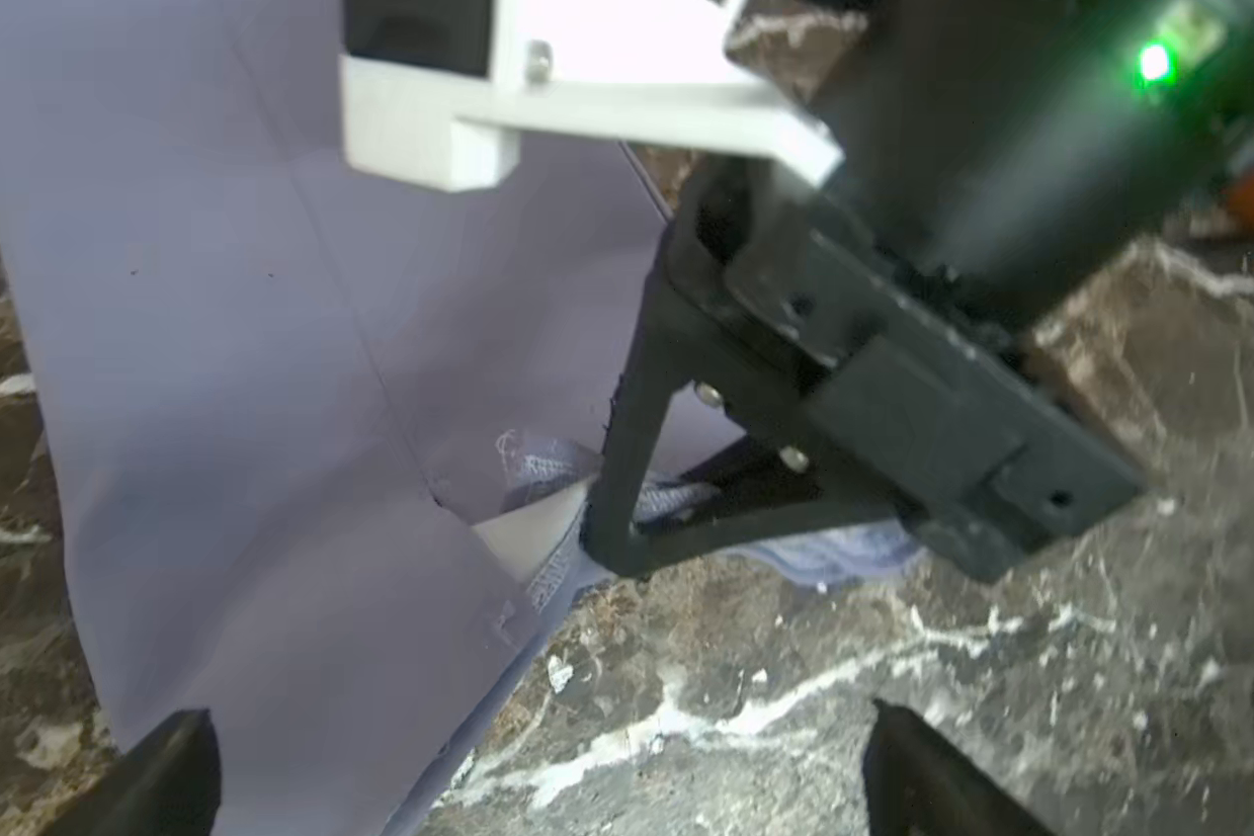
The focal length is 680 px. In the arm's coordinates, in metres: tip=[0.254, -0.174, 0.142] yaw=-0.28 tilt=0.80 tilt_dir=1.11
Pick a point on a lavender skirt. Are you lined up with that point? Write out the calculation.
Lavender skirt: pixel (207, 282)
Spot straight below the gripper: (467, 665)
Gap right in the picture ≈ -0.094 m
Gap up in the picture ≈ 0.119 m
Picture right, in the arm's axes = (cos(yaw), sin(yaw)) = (cos(-0.28), sin(-0.28)) = (0.961, -0.276)
Picture up, in the arm's axes = (-sin(yaw), cos(yaw)) = (0.276, 0.961)
Move = gap right × picture right + gap up × picture up = -0.094 × (0.961, -0.276) + 0.119 × (0.276, 0.961) = (-0.057, 0.140) m
Goal = tip + move = (0.254, -0.174) + (-0.057, 0.140) = (0.197, -0.034) m
Length of the move = √((-0.057)² + 0.140²) = 0.151 m
Lined up (within 0.02 m)? 0.151 ≥ 0.02, so no
